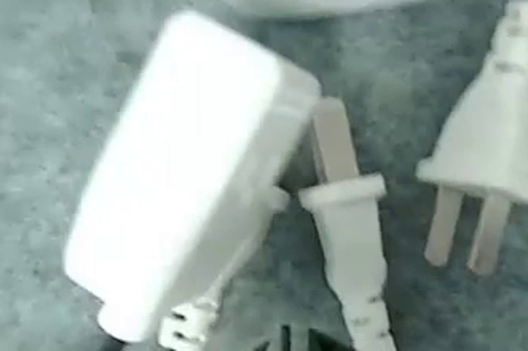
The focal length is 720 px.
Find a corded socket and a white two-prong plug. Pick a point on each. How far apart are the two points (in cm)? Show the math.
Corded socket: at (181, 192), depth ≈ 11.6 cm
White two-prong plug: at (340, 203), depth ≈ 13.2 cm
Offset in the image plane ≈ 2.5 cm
Depth offset = 13.2 − 11.6 = 1.6 cm
Total distance = √(offset in the image plane² + depth offset²) = √(2.5² + 1.6²) = 3.0 cm
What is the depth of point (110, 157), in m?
0.118
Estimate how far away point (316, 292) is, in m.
0.153
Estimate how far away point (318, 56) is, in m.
0.157
